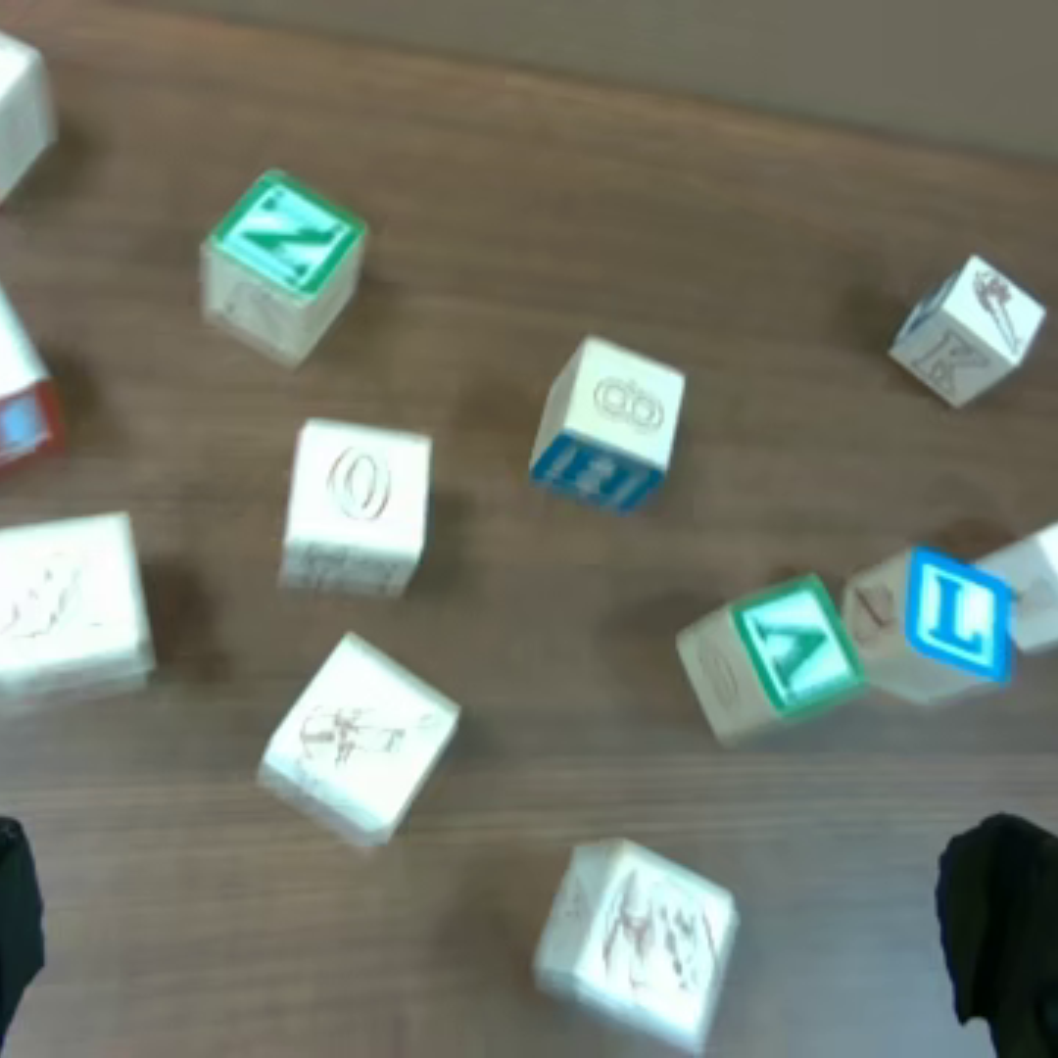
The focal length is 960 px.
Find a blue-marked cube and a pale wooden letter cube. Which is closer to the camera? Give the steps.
Blue-marked cube: at (612, 407), depth ≈ 24.4 cm
Pale wooden letter cube: at (365, 733), depth ≈ 19.7 cm
Compare the depths: 19.7 < 24.4
Closer: pale wooden letter cube
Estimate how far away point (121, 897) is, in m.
0.200
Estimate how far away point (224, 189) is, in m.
0.274
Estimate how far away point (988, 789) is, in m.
0.267
